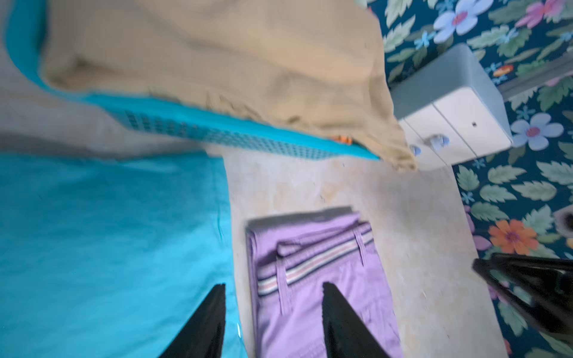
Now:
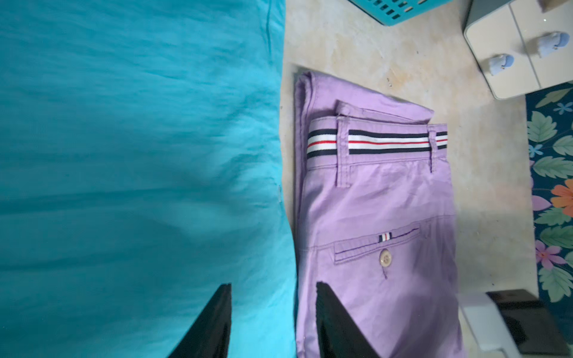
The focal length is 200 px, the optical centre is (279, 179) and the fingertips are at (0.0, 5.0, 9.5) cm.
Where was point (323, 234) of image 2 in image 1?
[276, 355]
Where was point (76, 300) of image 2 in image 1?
out of view
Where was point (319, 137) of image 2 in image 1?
[264, 281]
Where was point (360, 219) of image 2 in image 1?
[305, 331]
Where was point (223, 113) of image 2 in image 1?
[193, 293]
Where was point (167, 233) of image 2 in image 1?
out of view
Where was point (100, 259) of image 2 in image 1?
out of view
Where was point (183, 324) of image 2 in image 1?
out of view
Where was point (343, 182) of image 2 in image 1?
[286, 309]
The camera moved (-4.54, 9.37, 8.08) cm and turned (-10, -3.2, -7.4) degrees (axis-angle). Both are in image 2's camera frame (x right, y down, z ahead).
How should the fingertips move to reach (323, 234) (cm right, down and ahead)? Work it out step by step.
In image 1: (276, 355)
Lens distortion: small, but non-square pixels can throw off triangulation
Estimated depth ≈ 15.9 cm
Right of the camera ≈ 3.5 cm
Down from the camera ≈ 4.1 cm
Offset = (right, down, depth) − fingertips = (3.5, 4.1, 15.9) − (0.0, 5.0, 9.5) = (3.5, -0.9, 6.4) cm
Between the fingers? no
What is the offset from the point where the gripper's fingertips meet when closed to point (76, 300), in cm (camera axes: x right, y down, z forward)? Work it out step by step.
In image 1: out of view, so can't triangulate
Estimated depth ≈ 9.1 cm
Right of the camera ≈ -9.2 cm
Down from the camera ≈ 5.2 cm
Offset = (right, down, depth) − fingertips = (-9.2, 5.2, 9.1) − (0.0, 5.0, 9.5) = (-9.2, 0.2, -0.4) cm
Between the fingers? no
